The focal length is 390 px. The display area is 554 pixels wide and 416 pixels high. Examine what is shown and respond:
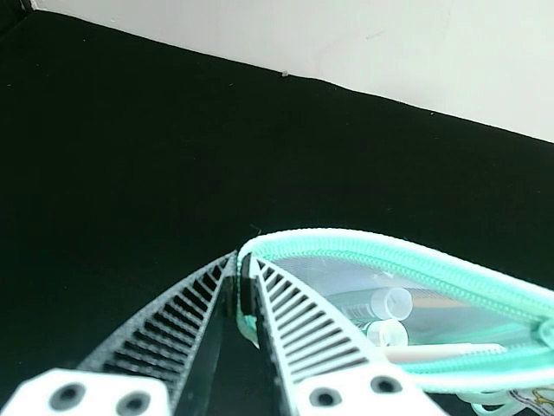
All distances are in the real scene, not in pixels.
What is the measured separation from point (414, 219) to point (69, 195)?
33.2 cm

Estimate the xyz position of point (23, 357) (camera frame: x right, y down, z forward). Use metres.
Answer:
(-0.196, 0.114, 0.302)

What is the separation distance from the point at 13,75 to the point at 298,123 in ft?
1.02

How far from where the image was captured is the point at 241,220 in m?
0.37

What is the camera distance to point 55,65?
431mm

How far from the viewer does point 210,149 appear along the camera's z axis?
39.9 centimetres

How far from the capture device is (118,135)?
1.307 ft

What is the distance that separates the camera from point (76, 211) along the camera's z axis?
36.1 centimetres

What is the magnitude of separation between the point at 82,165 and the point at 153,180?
7.1 cm

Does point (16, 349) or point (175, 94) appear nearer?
point (16, 349)

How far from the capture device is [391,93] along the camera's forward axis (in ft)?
1.55

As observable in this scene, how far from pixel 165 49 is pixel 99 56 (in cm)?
7.3

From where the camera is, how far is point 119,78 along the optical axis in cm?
42.9

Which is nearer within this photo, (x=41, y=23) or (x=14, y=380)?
(x=14, y=380)

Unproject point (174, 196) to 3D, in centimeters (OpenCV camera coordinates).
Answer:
(-9.8, -1.3, 37.4)

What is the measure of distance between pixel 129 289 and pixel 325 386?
29.4 cm

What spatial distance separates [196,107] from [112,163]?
0.10 meters

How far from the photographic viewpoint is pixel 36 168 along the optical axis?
377mm

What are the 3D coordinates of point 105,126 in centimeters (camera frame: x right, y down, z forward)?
(-17.6, -8.6, 40.2)

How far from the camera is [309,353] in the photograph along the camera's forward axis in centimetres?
8.6
